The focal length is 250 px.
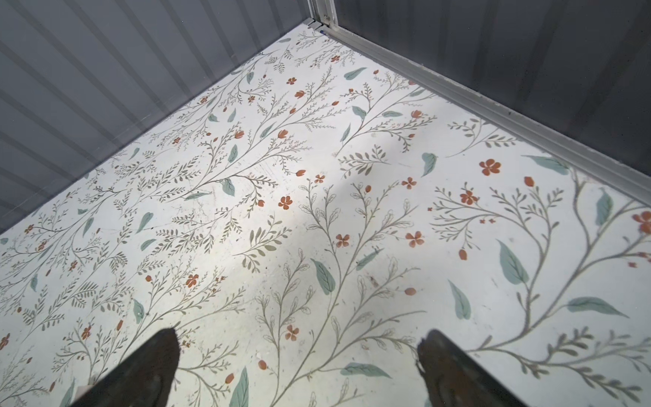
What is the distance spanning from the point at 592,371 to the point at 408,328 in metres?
0.098

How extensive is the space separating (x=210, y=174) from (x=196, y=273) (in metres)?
0.131

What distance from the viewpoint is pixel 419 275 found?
210mm

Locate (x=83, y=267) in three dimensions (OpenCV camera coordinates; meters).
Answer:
(-0.328, 0.081, 0.307)

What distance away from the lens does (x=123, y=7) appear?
35.5 cm

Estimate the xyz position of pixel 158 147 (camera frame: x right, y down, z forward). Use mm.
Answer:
(-286, -90, 399)

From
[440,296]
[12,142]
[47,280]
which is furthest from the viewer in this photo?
[12,142]

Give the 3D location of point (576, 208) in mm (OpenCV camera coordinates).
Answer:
(185, 4, 208)

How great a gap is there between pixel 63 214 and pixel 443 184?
1.855 feet

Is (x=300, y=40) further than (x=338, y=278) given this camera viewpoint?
Yes

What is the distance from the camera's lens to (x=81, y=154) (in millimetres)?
436

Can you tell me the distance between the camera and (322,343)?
0.201 metres

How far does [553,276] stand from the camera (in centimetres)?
19.0

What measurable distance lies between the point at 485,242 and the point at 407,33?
0.311 meters

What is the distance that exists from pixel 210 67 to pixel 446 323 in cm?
53.8

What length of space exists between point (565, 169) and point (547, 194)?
2.7 centimetres

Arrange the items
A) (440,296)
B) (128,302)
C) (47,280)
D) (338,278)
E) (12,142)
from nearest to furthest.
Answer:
1. (440,296)
2. (338,278)
3. (128,302)
4. (47,280)
5. (12,142)

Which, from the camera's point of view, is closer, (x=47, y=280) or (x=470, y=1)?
(x=470, y=1)

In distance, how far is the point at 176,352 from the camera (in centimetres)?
8.9

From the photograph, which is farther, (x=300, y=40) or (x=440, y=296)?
(x=300, y=40)

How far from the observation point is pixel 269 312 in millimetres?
223

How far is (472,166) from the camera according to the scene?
0.245 metres

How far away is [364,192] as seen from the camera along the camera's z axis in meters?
0.260
